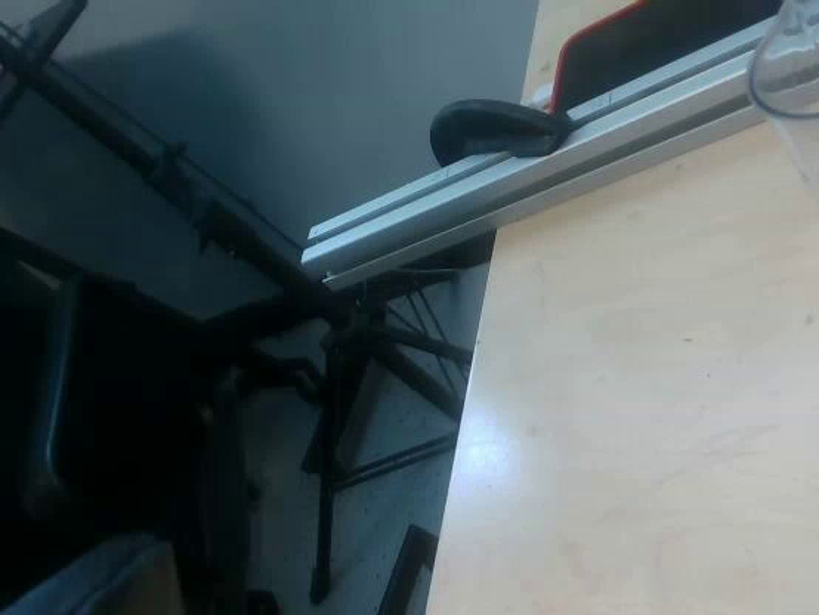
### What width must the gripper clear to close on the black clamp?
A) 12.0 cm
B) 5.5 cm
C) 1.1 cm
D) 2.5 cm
D) 2.5 cm

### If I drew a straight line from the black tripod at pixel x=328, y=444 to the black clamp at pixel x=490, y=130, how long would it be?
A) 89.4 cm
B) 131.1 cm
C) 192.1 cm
B) 131.1 cm

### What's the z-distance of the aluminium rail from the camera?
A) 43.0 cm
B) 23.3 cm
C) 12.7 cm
A) 43.0 cm

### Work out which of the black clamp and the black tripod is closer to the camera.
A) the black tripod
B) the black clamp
B) the black clamp

